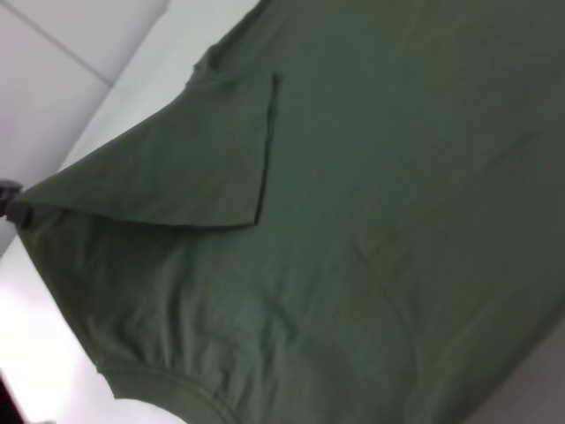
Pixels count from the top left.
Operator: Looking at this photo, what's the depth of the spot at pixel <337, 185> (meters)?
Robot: Its depth is about 0.39 m.
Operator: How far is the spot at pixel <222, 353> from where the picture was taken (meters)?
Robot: Somewhere near 0.38 m.
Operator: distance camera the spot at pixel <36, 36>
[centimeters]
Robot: Looks like 88 cm.
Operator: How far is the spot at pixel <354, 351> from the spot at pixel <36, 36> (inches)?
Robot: Roughly 32 in in a straight line.
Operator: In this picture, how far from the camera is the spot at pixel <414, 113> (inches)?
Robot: Maybe 15 in.
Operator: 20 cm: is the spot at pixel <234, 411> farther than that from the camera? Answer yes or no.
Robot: yes
